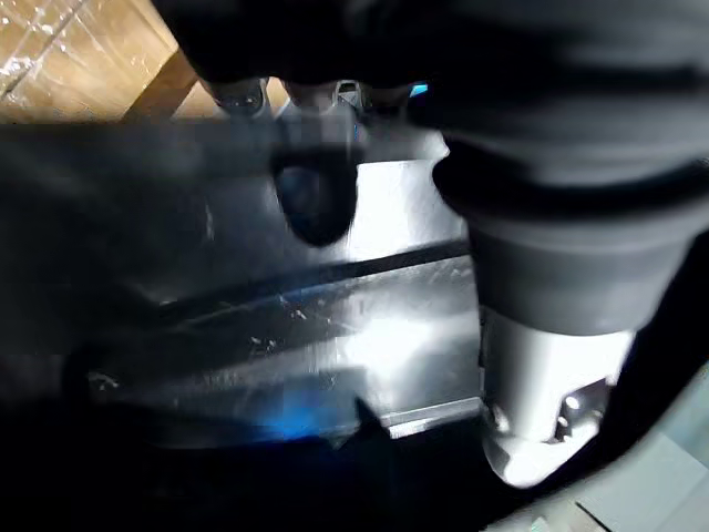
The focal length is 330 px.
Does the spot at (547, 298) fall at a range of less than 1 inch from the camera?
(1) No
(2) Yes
1

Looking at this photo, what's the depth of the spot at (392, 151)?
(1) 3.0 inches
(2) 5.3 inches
2

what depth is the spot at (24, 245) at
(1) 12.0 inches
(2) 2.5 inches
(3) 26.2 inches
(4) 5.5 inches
4

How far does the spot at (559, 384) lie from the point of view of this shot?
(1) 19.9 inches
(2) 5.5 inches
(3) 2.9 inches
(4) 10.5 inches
3

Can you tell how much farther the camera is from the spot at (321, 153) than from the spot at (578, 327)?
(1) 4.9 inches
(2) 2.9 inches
2

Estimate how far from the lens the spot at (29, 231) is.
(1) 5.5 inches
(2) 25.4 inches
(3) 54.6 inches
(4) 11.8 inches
1

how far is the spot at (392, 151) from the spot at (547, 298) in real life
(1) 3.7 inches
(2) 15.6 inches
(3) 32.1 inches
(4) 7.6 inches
1

